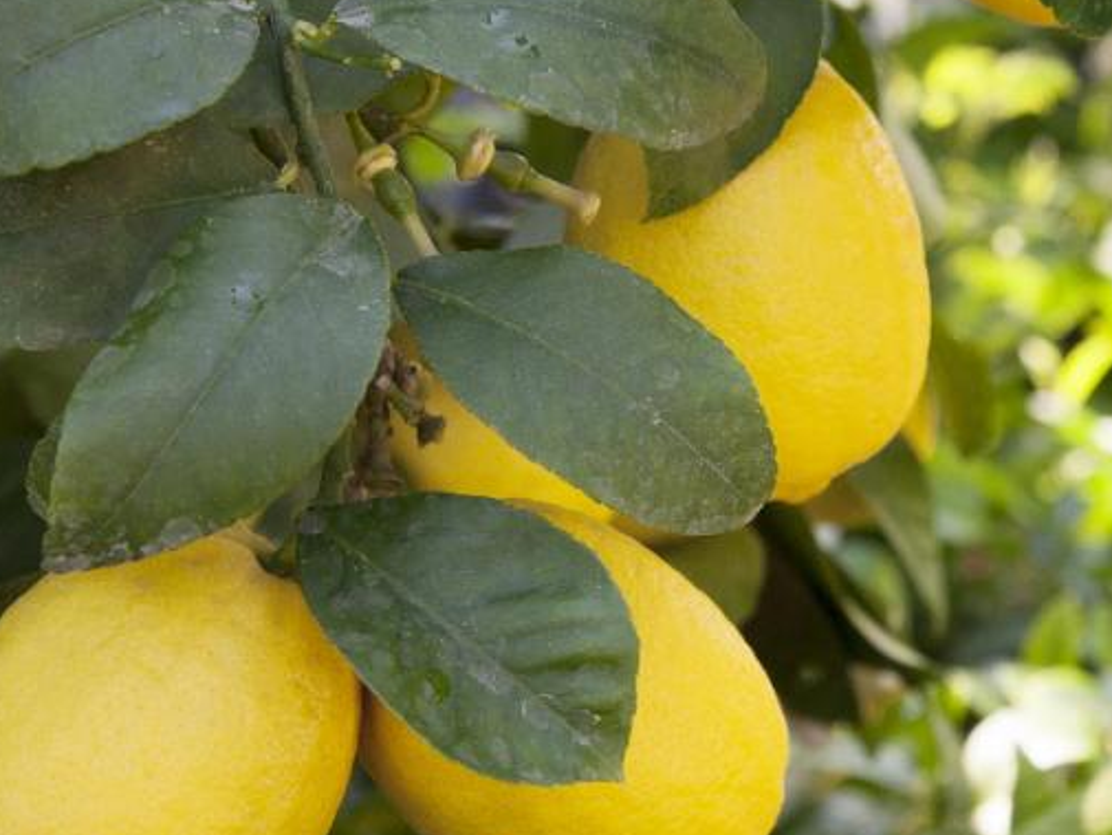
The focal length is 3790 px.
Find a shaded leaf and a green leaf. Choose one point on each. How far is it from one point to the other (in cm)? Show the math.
Shaded leaf: pixel (481, 633), depth ≈ 50.7 cm
Green leaf: pixel (53, 243), depth ≈ 51.4 cm
Offset across the image ≈ 7.9 cm
Depth offset = 51.4 - 50.7 = 0.7 cm
Straight-line distance = sqrt(offset across the image^2 + depth offset^2) = sqrt(7.9^2 + 0.7^2) = 7.9 cm
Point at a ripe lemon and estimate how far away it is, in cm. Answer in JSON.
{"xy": [124, 752], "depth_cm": 51.6}
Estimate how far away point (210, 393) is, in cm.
48.6
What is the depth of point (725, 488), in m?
0.52
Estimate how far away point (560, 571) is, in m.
0.51
